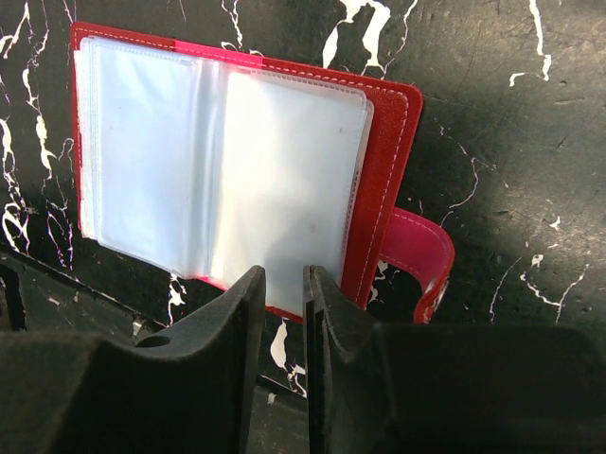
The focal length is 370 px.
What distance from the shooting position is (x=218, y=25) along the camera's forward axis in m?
0.142

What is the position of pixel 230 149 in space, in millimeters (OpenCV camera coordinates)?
(-28, -31, 145)

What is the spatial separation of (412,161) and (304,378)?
0.374 feet

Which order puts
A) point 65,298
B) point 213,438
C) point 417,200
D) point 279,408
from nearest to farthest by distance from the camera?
point 213,438 → point 417,200 → point 279,408 → point 65,298

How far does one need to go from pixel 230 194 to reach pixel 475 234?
0.306 ft

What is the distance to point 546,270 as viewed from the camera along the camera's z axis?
0.121 meters

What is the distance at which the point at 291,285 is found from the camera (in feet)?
0.508

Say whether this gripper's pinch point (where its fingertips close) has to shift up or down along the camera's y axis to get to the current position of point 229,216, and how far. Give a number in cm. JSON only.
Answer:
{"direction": "up", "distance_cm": 2.3}

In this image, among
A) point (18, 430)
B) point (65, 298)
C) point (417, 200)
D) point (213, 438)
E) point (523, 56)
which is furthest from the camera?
point (65, 298)

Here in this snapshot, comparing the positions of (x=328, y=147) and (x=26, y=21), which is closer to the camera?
(x=328, y=147)

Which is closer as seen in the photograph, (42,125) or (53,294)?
(42,125)

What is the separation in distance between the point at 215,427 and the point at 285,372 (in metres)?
0.121

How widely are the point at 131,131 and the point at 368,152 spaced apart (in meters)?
0.103

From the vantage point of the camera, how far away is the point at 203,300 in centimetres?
19.1

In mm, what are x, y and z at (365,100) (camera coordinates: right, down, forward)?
(20, -41, 118)

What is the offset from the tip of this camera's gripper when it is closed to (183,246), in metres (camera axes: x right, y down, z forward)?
(-0.046, -0.010, 0.018)

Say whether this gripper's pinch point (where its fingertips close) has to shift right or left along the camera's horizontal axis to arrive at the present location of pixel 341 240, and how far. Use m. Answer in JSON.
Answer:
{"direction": "right", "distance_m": 0.022}

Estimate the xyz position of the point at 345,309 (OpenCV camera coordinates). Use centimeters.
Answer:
(1.1, 2.0, 9.4)

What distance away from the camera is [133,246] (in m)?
0.178

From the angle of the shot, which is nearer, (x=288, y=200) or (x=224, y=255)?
(x=288, y=200)

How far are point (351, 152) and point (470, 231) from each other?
4.9 centimetres

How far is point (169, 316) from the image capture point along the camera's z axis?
0.205 meters

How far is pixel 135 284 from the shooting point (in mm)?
208

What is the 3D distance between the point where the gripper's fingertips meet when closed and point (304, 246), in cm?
1.4

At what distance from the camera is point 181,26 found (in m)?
0.148

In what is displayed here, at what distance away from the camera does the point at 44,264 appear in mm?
241

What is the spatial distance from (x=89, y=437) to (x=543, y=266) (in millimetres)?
133
